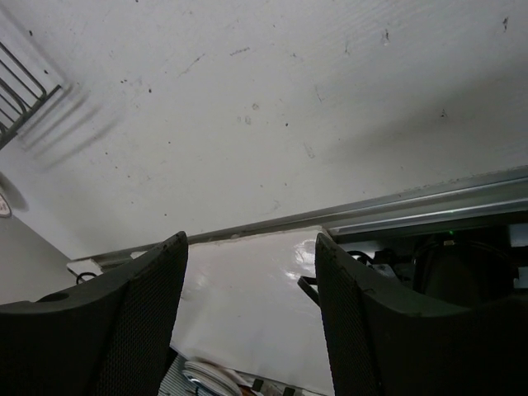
If I wanted my jaws lined up with the rack located at (22, 95), how far would I slide sideways, in inches? -> It comes to 10.5 in left.
